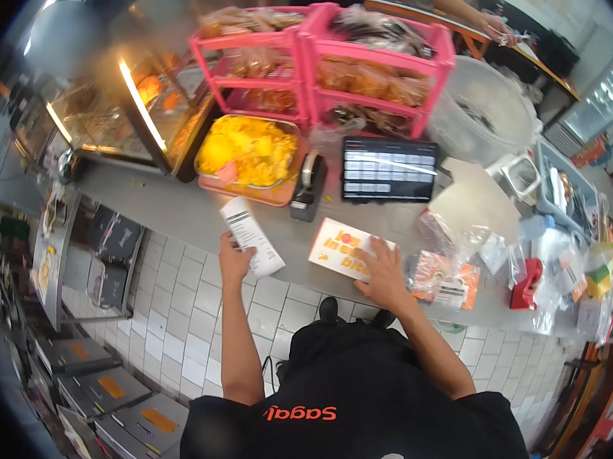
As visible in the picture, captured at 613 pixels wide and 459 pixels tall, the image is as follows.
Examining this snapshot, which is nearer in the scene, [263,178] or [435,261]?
[435,261]

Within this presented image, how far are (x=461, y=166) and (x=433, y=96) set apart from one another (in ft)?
0.60

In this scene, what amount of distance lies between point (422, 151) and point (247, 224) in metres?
0.48

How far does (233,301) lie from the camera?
1.511 feet

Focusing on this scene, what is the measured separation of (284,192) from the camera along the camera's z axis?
63.2 centimetres

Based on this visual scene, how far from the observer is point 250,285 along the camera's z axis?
4.728 ft

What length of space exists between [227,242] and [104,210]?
47.14 inches

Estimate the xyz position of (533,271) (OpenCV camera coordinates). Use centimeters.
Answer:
(63.0, 12.5, 42.1)

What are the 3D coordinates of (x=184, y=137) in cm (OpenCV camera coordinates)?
(-35.0, -25.6, 57.0)

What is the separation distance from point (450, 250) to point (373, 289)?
204 millimetres

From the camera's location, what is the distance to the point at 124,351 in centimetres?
152.1

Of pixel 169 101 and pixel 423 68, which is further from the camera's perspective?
pixel 169 101

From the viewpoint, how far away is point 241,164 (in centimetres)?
57.3

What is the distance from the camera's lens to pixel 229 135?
0.60 metres

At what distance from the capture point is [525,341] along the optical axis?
3.476ft

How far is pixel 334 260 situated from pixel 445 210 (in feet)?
0.96

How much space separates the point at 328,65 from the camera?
43.2 cm

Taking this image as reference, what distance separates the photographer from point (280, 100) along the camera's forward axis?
0.64 m

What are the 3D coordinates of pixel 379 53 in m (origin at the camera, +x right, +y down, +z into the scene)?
(0.133, -0.337, 0.343)

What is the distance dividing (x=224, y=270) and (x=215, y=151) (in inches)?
13.40

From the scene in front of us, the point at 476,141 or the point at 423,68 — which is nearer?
the point at 423,68
